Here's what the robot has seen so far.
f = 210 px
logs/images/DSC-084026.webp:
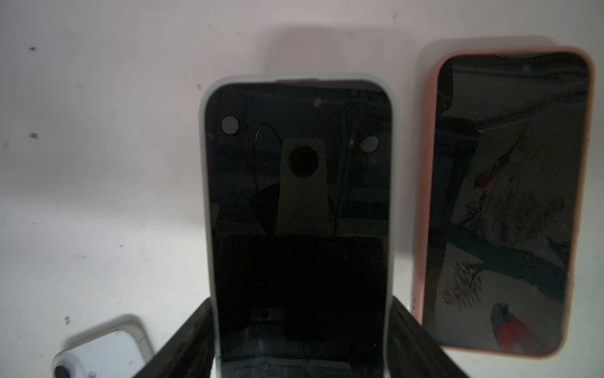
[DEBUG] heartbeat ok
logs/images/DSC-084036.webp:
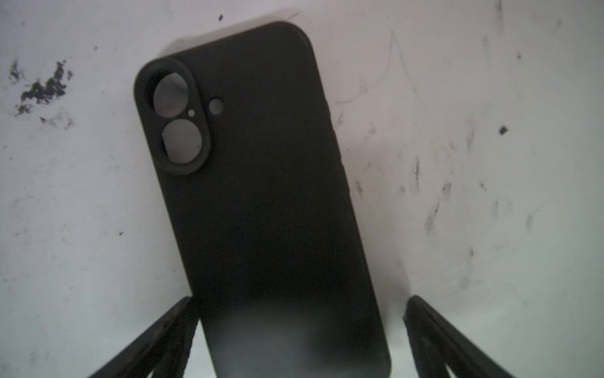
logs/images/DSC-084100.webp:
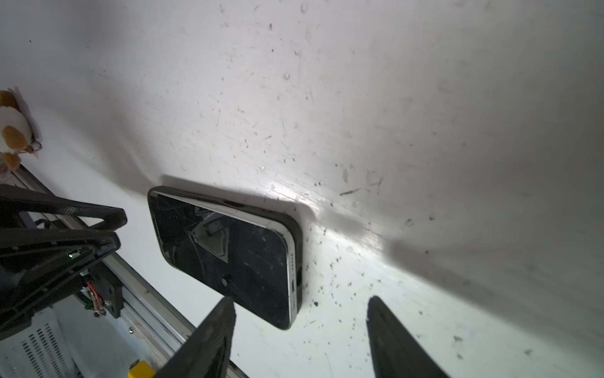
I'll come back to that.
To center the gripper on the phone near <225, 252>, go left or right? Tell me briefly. Looks like left.
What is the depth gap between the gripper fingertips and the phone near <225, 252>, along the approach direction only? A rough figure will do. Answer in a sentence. The phone near <225, 252> is 53 millimetres ahead.
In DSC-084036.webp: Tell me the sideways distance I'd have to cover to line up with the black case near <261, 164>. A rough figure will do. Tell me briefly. Around 15 millimetres left.
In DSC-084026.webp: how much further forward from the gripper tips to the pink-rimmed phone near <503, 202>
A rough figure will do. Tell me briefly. 32 millimetres from the fingertips.
